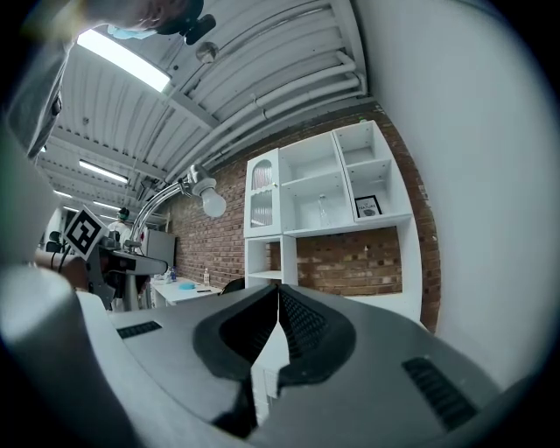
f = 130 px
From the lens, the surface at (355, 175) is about 0.72 m away.
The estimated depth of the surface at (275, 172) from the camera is 0.87 m.
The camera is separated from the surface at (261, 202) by 0.88 m.
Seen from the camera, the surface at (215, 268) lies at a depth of 1.42 m.
